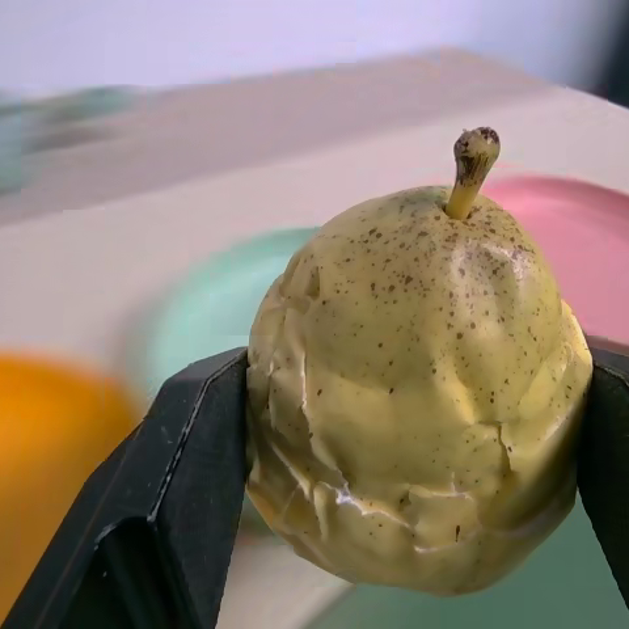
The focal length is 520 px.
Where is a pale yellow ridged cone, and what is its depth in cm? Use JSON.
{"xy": [416, 380], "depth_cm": 7.3}
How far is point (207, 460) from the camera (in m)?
0.07
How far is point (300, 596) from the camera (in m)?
0.18
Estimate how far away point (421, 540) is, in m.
0.08
